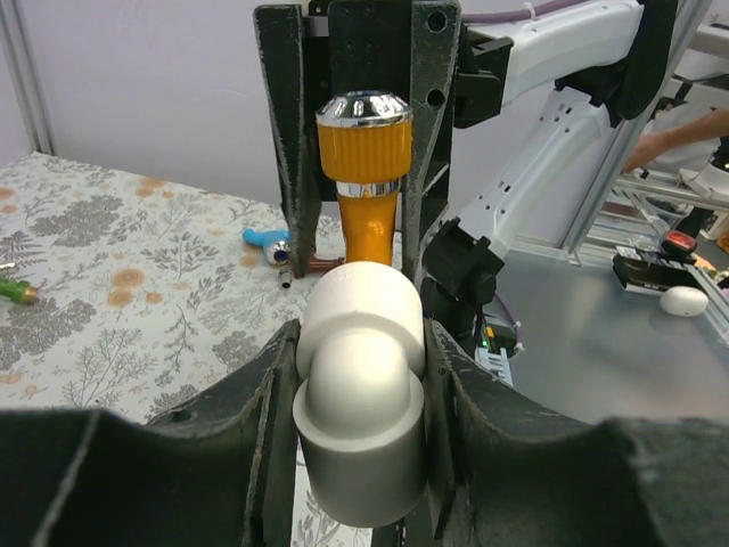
**Question:** Report the point-to-point distance between the spot at <35, 236> and the spot at <672, 158>. Measure in metres.
**Answer:** Approximately 1.593 m

**Question:** Report the point-to-point distance between the spot at <90, 90> and the spot at <316, 326>. Measure in metres.
**Answer:** Approximately 0.886 m

**Question:** Report the point-to-point distance between the spot at <209, 329> and the spot at <351, 40>. Measure in metres.
**Answer:** Approximately 0.416 m

**Question:** Estimate depth: the spot at <35, 236>. Measure in metres.
**Answer:** Approximately 0.615 m

**Question:** What depth does the camera see the spot at <316, 326> at (metres)?
**Answer:** Approximately 0.118 m

**Question:** depth of the spot at <351, 40>
Measure in metres.
**Answer:** Approximately 0.206 m

**Question:** Is the spot at <672, 158> further back in the scene than the spot at <209, 329>? True or false?
**Answer:** True

**Question:** From the camera's point of view, which is nearer: the spot at <90, 90> or the spot at <584, 116>?
**Answer:** The spot at <584, 116>

